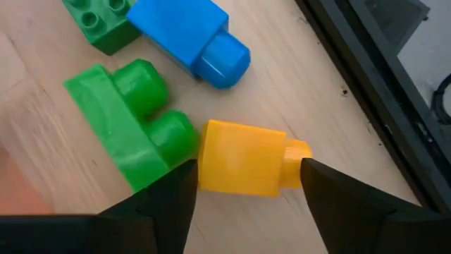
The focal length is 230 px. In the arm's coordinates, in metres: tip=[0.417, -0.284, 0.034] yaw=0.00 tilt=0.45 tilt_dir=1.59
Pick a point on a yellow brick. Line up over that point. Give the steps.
Yellow brick: at (242, 159)
Spot straight below the gripper: (248, 166)
Gap right in the picture: about -0.004 m
Gap up in the picture: about 0.004 m
Picture right, in the arm's axes = (cos(yaw), sin(yaw)) = (cos(0.00), sin(0.00)) = (1.000, 0.000)
Picture up, in the arm's axes = (-sin(yaw), cos(yaw)) = (0.000, 1.000)
Move = gap right * picture right + gap up * picture up = -0.004 * (1.000, 0.000) + 0.004 * (0.000, 1.000) = (-0.004, 0.004) m
Goal = tip + move = (0.417, -0.284) + (-0.004, 0.004) = (0.413, -0.280) m
Length of the move = sqrt((-0.004)^2 + 0.004^2) = 0.006 m
Lined up to begin with (within 0.02 m)? 0.006 < 0.02, so yes
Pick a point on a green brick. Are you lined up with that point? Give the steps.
Green brick: at (130, 121)
Spot straight below the gripper: (248, 166)
Gap right in the picture: about -0.054 m
Gap up in the picture: about 0.020 m
Picture right, in the arm's axes = (cos(yaw), sin(yaw)) = (cos(0.00), sin(0.00)) = (1.000, 0.000)
Picture up, in the arm's axes = (-sin(yaw), cos(yaw)) = (0.000, 1.000)
Move = gap right * picture right + gap up * picture up = -0.054 * (1.000, 0.000) + 0.020 * (0.000, 1.000) = (-0.054, 0.020) m
Goal = tip + move = (0.417, -0.284) + (-0.054, 0.020) = (0.363, -0.264) m
Length of the move = sqrt((-0.054)^2 + 0.020^2) = 0.058 m
Lined up (within 0.02 m)? 0.058 >= 0.02, so no
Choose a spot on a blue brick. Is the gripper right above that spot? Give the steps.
Blue brick: at (190, 35)
Spot straight below the gripper: (248, 166)
Gap right in the picture: about -0.027 m
Gap up in the picture: about 0.059 m
Picture right, in the arm's axes = (cos(yaw), sin(yaw)) = (cos(0.00), sin(0.00)) = (1.000, 0.000)
Picture up, in the arm's axes = (-sin(yaw), cos(yaw)) = (0.000, 1.000)
Move = gap right * picture right + gap up * picture up = -0.027 * (1.000, 0.000) + 0.059 * (0.000, 1.000) = (-0.027, 0.059) m
Goal = tip + move = (0.417, -0.284) + (-0.027, 0.059) = (0.390, -0.225) m
Length of the move = sqrt((-0.027)^2 + 0.059^2) = 0.065 m
Lined up (within 0.02 m)? 0.065 >= 0.02, so no
